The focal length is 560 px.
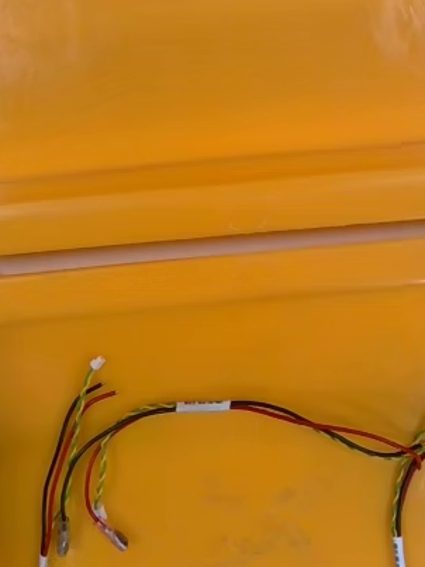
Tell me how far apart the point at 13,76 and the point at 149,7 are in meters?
0.06

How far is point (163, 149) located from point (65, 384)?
0.11m

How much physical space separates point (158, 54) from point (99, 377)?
0.437 ft

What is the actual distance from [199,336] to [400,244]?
10.0 centimetres

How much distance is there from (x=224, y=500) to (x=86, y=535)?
70mm

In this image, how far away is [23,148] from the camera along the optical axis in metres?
0.22

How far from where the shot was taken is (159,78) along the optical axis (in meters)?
0.21

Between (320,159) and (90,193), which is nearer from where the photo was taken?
(90,193)

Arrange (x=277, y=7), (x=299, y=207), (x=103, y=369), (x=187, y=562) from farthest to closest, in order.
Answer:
(x=187, y=562), (x=103, y=369), (x=277, y=7), (x=299, y=207)

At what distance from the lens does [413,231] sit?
0.551ft

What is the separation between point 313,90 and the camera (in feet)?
0.71

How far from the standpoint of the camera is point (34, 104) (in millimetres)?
215

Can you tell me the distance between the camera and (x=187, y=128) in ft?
0.72

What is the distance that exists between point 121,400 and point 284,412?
7.3 cm

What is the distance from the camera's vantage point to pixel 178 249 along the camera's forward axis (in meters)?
0.17

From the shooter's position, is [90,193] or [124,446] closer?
[90,193]

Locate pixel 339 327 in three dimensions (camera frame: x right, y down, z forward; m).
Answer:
(0.054, 0.019, 0.238)

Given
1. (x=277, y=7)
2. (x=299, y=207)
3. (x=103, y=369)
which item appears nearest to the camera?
(x=299, y=207)

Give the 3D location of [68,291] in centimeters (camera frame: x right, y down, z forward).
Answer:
(-4.4, 0.3, 16.7)

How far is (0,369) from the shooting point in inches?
9.45

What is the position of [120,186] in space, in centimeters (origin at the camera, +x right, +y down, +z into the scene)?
(-3.0, -3.1, 18.2)

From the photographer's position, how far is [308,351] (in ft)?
0.79

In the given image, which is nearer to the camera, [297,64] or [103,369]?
[297,64]
